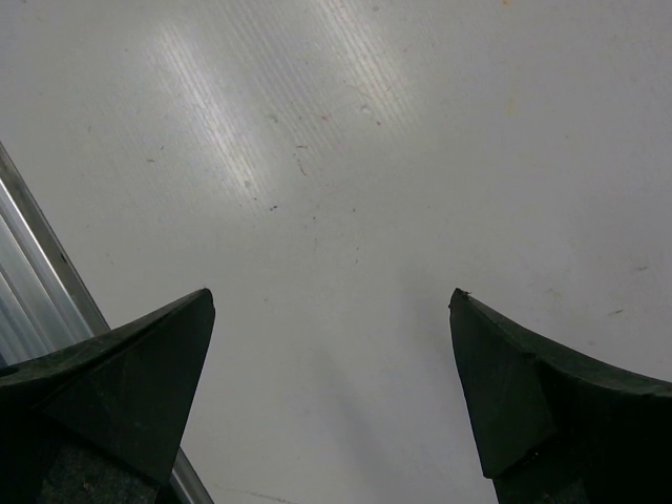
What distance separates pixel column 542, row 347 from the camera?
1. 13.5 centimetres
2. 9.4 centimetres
2

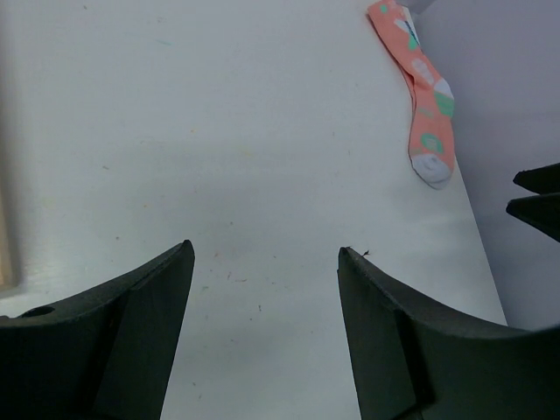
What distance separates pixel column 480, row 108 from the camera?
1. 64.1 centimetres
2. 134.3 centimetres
1

